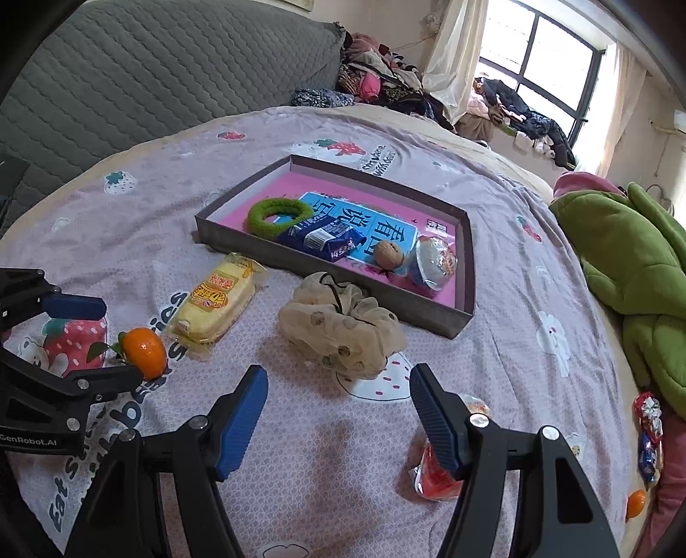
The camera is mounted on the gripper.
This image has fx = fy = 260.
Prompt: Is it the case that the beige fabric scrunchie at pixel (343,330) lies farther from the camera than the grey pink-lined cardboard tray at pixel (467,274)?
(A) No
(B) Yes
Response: A

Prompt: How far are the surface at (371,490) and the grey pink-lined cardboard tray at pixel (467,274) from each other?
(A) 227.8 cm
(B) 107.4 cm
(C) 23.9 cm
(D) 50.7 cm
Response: C

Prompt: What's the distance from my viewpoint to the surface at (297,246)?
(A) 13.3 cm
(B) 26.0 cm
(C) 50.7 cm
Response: B

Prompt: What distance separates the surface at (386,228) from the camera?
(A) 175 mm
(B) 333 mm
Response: B

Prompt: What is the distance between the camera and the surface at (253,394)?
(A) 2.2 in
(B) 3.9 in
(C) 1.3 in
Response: B

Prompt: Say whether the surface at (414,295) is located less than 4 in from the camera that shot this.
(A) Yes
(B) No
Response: B

